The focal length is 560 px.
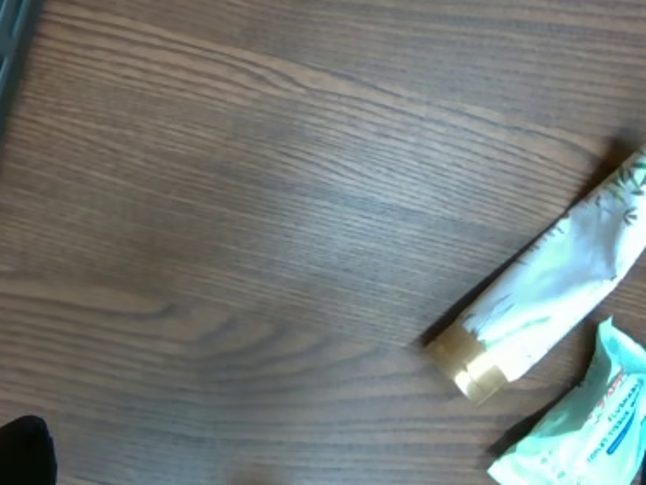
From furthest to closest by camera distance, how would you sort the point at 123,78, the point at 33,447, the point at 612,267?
the point at 123,78, the point at 612,267, the point at 33,447

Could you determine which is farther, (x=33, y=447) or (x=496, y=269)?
(x=496, y=269)

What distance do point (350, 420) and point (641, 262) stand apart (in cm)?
22.0

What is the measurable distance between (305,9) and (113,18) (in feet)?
0.38

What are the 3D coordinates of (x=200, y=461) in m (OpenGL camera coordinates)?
(-0.077, -0.138, -0.354)

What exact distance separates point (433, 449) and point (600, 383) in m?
0.11

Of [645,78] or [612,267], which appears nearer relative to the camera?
[612,267]

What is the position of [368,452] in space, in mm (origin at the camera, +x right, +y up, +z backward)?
(29, -136, -360)

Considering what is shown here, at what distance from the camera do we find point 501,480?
1.168ft

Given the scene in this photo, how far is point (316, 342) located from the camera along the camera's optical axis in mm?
356

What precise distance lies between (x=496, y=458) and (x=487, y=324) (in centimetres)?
10.8

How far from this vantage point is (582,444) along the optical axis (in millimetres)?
345

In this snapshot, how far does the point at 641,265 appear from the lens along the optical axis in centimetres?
36.8

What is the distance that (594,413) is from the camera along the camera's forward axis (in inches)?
13.54

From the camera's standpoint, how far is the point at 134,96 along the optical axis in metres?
0.34

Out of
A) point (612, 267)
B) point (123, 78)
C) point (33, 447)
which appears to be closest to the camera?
point (33, 447)

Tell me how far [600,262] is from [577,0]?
17.3 centimetres

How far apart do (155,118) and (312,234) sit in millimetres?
119

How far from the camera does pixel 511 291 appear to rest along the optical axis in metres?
0.33

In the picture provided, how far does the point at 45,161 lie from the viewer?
34.3 cm

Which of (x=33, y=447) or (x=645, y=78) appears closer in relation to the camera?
(x=33, y=447)

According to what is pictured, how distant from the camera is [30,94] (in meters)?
0.34

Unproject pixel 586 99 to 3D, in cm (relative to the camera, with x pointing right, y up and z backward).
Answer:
(17.3, 9.4, -36.3)
